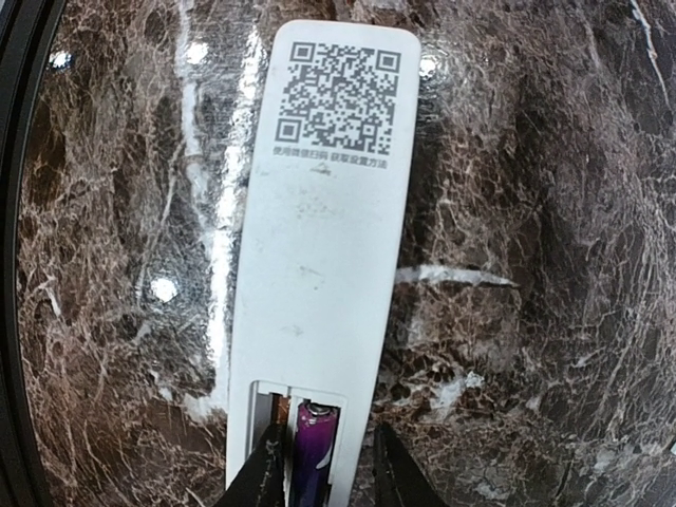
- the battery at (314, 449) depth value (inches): 3.2
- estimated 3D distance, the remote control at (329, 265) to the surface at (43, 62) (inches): 5.7
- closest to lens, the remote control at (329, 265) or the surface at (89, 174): remote control at (329, 265)
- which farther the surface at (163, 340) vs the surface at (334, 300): surface at (163, 340)
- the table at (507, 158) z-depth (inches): 3.6
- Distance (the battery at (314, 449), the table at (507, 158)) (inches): 3.7
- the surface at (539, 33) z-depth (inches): 3.4
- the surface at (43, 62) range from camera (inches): 4.0
